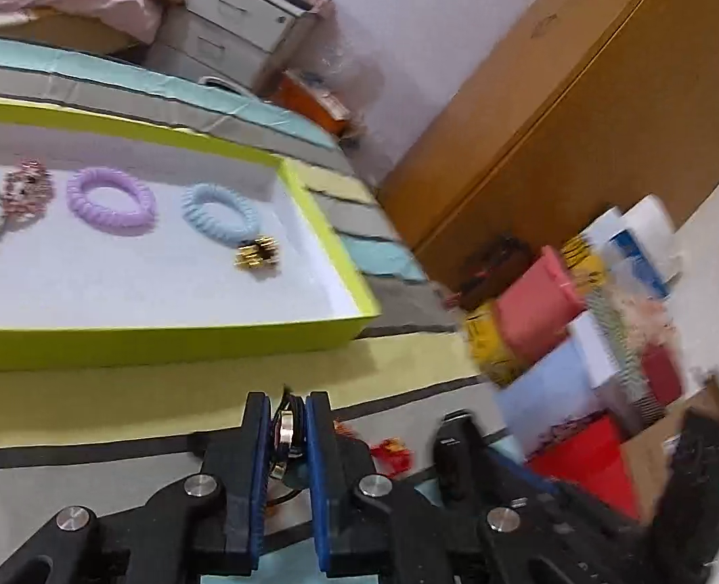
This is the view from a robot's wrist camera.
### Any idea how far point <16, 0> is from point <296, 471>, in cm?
97.5 cm

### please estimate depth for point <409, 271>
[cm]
38.6 cm

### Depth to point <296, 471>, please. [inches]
4.5 in

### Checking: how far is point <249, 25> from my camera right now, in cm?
102.2 cm

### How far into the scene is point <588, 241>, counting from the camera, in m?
0.915 m

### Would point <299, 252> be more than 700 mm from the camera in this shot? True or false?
False

